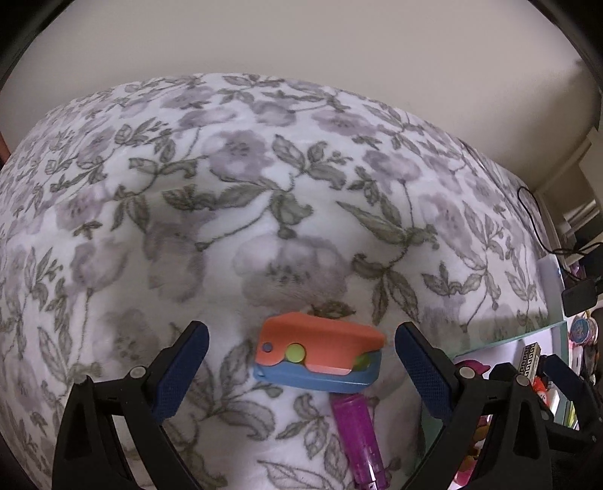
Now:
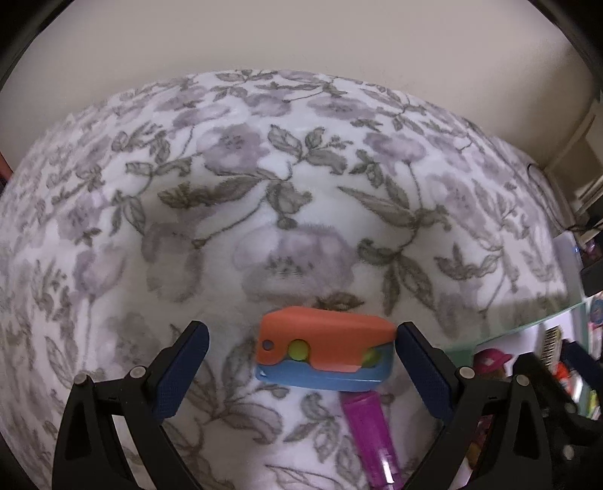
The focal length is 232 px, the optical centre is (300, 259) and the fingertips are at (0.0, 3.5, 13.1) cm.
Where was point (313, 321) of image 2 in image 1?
[310, 327]
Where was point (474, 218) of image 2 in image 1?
[461, 238]
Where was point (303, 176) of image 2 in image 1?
[305, 189]
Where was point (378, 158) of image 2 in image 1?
[375, 176]
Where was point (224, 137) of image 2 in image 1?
[229, 142]
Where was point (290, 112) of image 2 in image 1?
[295, 123]
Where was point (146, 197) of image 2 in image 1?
[150, 196]
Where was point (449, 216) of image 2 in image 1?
[438, 236]
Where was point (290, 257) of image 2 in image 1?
[289, 266]
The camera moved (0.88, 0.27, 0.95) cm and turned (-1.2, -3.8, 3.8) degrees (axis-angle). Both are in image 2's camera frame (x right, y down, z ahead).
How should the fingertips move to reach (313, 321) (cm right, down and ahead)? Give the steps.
Match in image 1: (310, 327)
Lens distortion: small
Corrected for the turn = (310, 327) rotated by (1.2, 3.8, -3.8) degrees = (330, 321)
Parallax in x = 330 - 313 = 17 px
Pixels from centre = 330 - 300 = 30 px
Depth = (focal length · move right - pixels from centre · move ahead) / parallax = (232 · 0.88 - 30 · 0.95) / 17 = (204.16 - 28.5) / 17 = 175.66 / 17 = 10.3 cm
Right of the camera = (x - centre x) · depth / focal length = (313 - 300) · 10.3 / 232 = 0.6 cm
Down from the camera = (y - centre y) · depth / focal length = (321 - 259) · 10.3 / 232 = 2.8 cm
Offset = (right, down, depth) - fingertips = (0.6, 2.8, 10.3) - (0.0, 3.5, 13.1) = (0.6, -0.7, -2.8) cm
Between the fingers? maybe
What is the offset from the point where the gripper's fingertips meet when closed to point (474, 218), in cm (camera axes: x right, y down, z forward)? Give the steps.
Match in image 1: (461, 238)
Lens distortion: too large to triangulate
Depth by eye ≈ 16.7 cm
Right of the camera ≈ 16.0 cm
Down from the camera ≈ -3.8 cm
Offset = (right, down, depth) - fingertips = (16.0, -3.8, 16.7) - (0.0, 3.5, 13.1) = (16.0, -7.3, 3.6) cm
Between the fingers? no
